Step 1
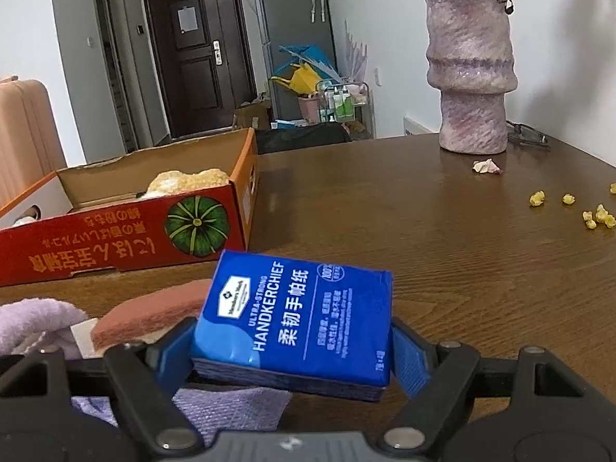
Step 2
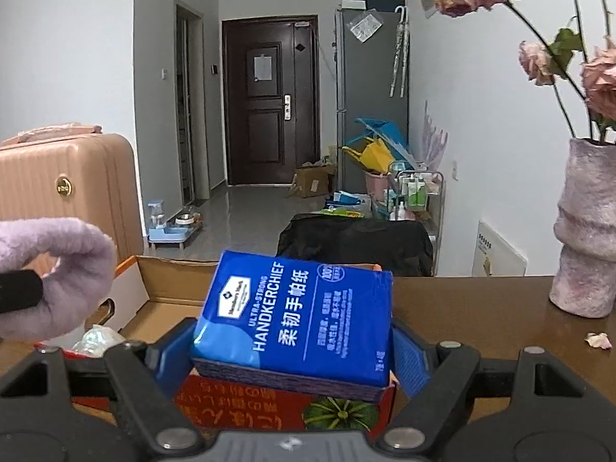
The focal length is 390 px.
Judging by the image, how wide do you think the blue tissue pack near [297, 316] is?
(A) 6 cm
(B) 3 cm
(A)

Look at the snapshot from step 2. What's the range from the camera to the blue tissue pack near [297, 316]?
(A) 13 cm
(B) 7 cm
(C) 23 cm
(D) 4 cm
(A)

